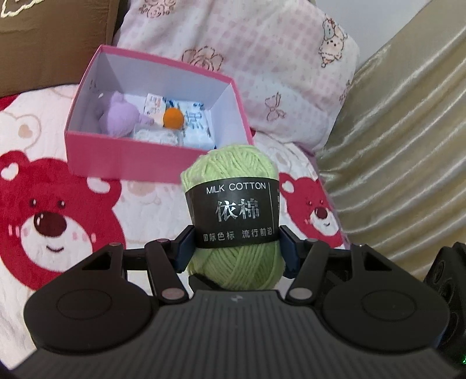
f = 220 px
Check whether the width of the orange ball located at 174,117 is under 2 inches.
yes
